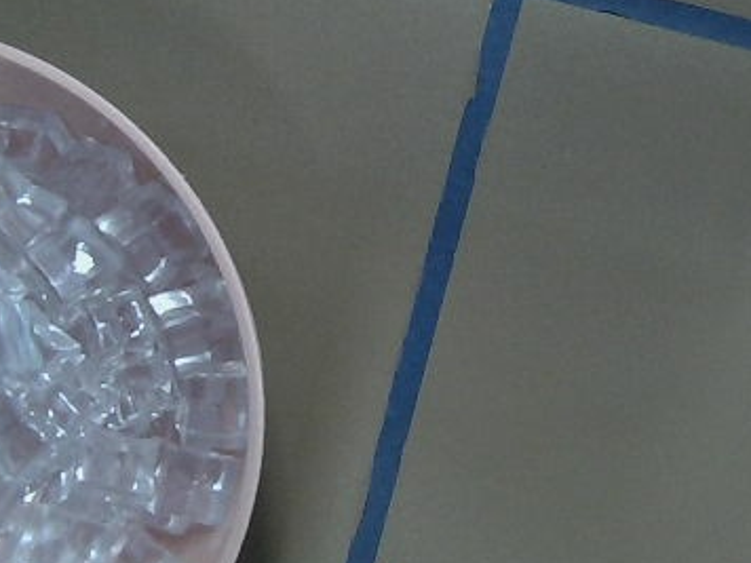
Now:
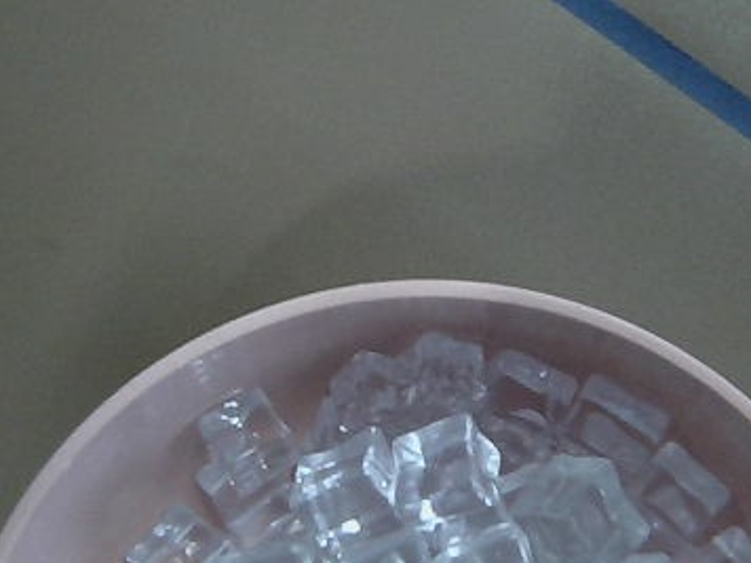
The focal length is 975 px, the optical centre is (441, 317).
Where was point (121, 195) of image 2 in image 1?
out of view
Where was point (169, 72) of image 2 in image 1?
out of view
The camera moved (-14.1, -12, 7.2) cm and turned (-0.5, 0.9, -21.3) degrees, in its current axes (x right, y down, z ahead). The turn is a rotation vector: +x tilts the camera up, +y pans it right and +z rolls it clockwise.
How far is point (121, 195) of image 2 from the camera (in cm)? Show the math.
In image 1: out of view, so can't triangulate
Depth by eye ≈ 28.3 cm
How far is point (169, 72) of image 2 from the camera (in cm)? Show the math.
In image 1: out of view, so can't triangulate
Depth by eye ≈ 28.2 cm
